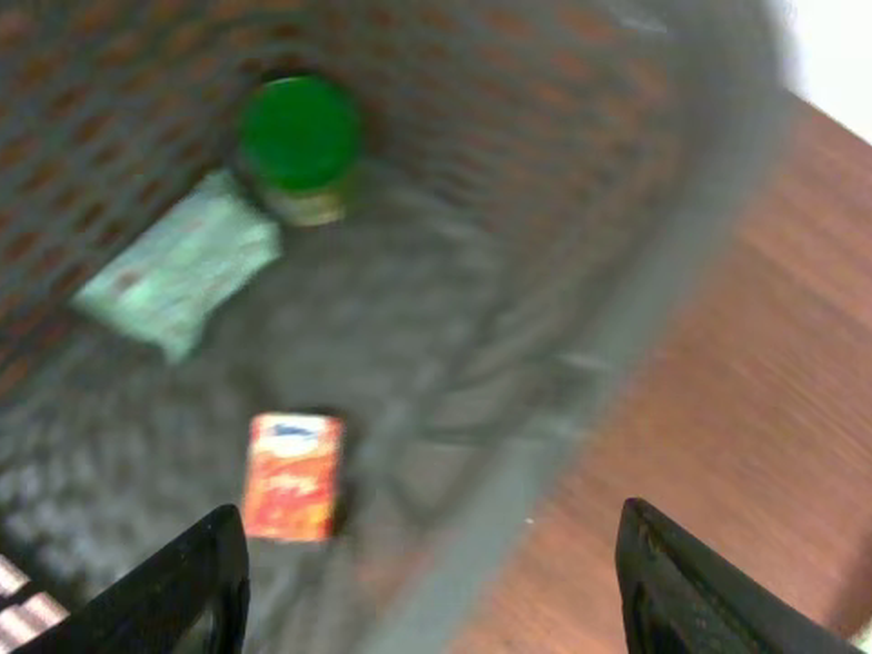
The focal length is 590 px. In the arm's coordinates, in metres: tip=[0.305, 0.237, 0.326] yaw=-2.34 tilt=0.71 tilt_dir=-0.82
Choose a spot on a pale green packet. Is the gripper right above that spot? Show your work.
Pale green packet: pixel (153, 297)
Going straight down, the gripper lands at: (410, 495)
Offset right in the image ≈ -0.168 m
Offset up in the image ≈ 0.121 m
Image right, in the arm's axes = (cos(yaw), sin(yaw)) = (cos(-2.34), sin(-2.34)) = (-0.696, -0.718)
Image up, in the arm's axes = (-sin(yaw), cos(yaw)) = (0.718, -0.696)
Move = offset right × image right + offset up × image up = -0.168 × (-0.696, -0.718) + 0.121 × (0.718, -0.696) = (0.204, 0.036) m
Goal = tip + move = (0.305, 0.237) + (0.204, 0.036) = (0.509, 0.273) m
Length of the move = √(0.204² + 0.036²) = 0.207 m
Lined up (within 0.02 m)? 0.207 ≥ 0.02, so no
